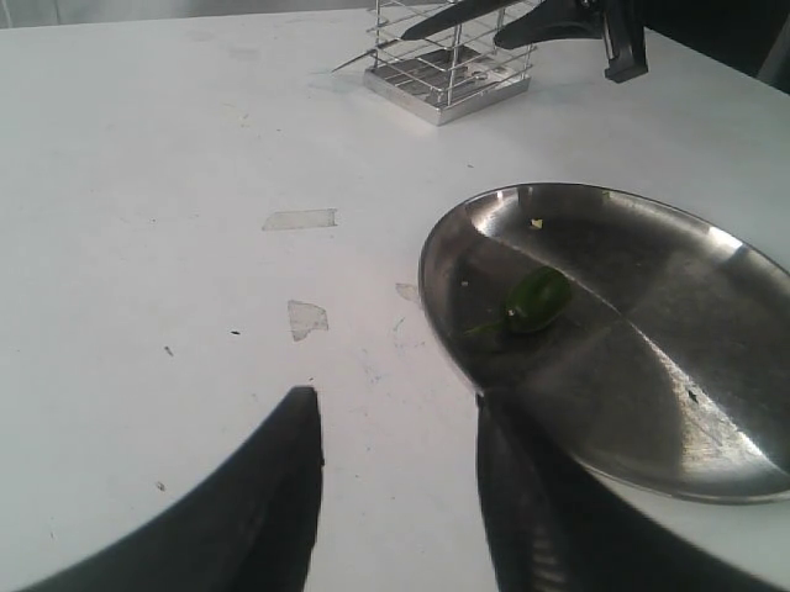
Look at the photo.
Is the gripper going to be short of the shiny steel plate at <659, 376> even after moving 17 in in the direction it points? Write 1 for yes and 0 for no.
0

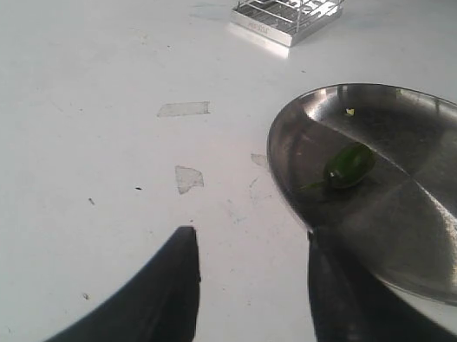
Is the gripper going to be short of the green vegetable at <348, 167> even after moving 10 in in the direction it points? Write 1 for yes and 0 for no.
0

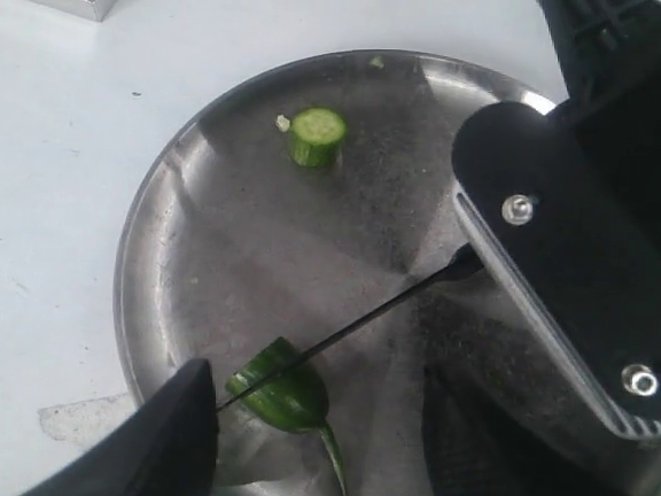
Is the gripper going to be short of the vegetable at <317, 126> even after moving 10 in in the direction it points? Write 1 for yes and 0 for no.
0

